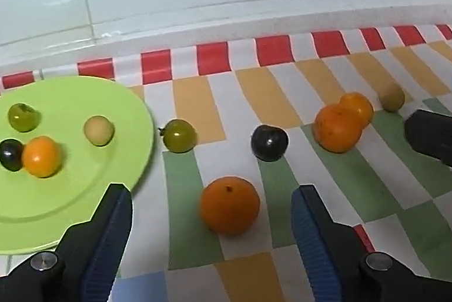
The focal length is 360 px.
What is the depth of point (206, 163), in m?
0.295
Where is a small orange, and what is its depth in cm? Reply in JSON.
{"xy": [40, 155], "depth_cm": 27.0}
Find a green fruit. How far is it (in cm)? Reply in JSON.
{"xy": [178, 135], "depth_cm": 29.7}
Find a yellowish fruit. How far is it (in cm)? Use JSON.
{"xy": [392, 98], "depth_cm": 32.5}
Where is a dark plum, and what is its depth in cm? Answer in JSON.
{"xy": [270, 142], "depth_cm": 28.3}
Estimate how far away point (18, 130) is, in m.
0.325
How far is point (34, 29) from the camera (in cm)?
37.5
